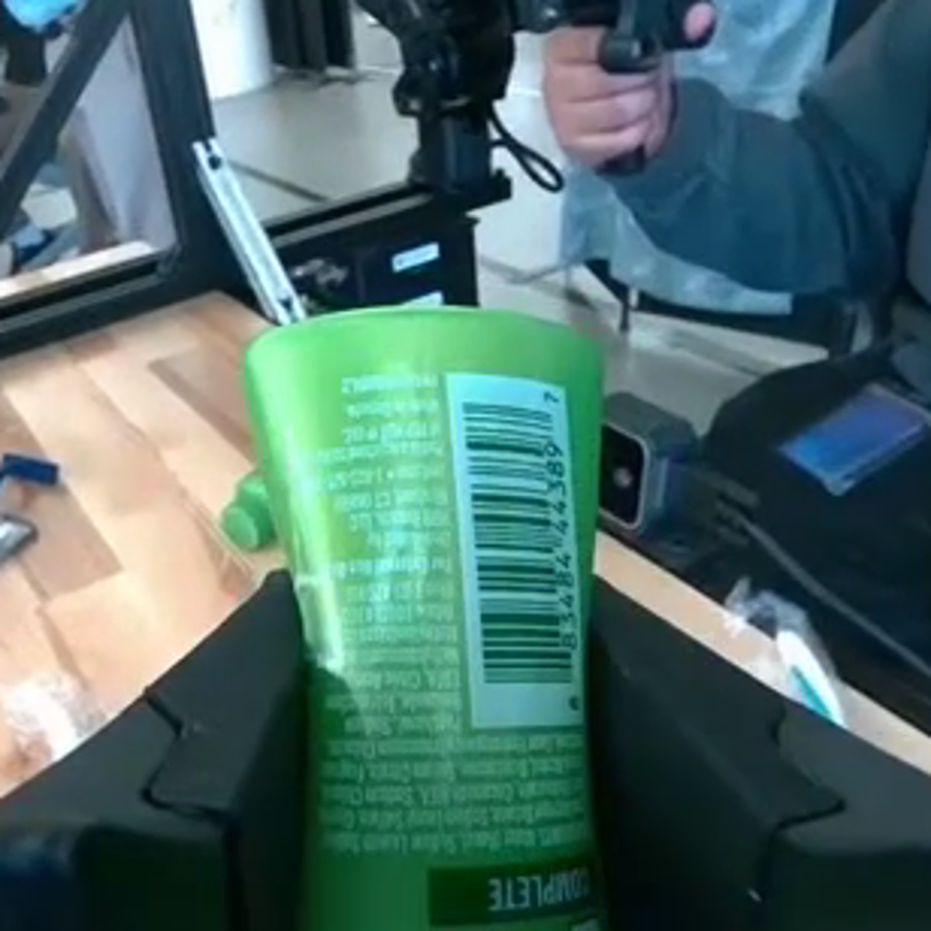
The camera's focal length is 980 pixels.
Next: overall length of the barcode label.
[1] 0.03 meters [2] 0.02 meters
[1]
